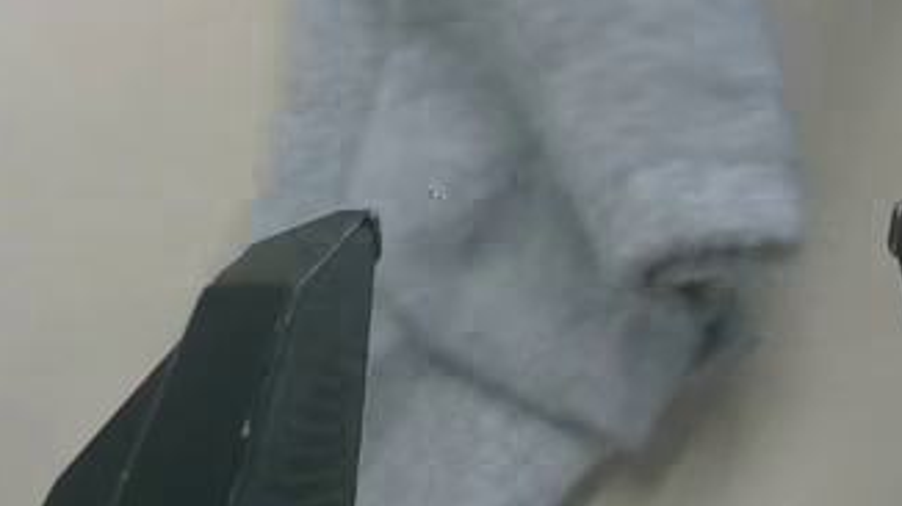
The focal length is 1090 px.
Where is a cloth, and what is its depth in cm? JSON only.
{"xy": [538, 78], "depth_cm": 15.6}
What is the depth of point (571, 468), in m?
0.154
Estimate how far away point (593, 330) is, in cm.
15.5
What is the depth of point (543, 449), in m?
0.154
